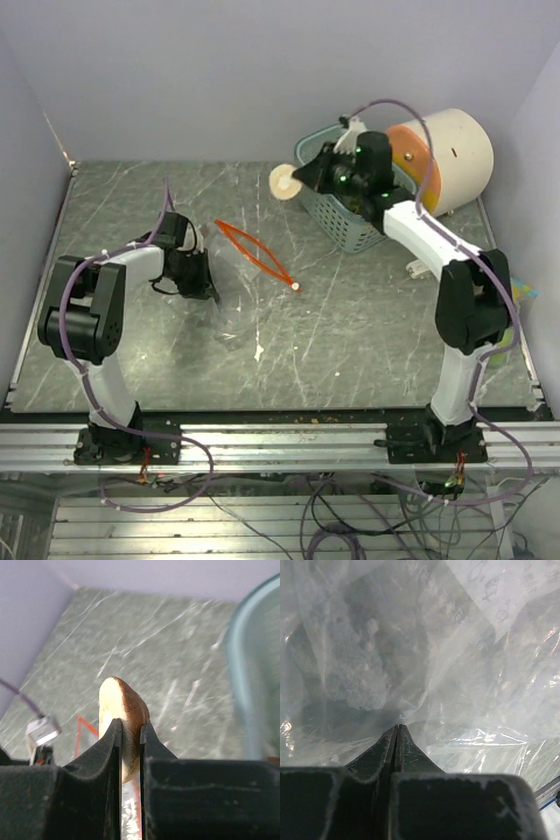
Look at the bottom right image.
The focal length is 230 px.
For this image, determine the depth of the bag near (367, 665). ~12.0 centimeters.
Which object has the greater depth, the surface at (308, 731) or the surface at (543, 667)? The surface at (543, 667).
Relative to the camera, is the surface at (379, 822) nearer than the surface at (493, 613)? Yes.
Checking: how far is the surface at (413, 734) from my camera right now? ~16.7 centimeters.
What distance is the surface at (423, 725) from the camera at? ~16.8 centimeters.
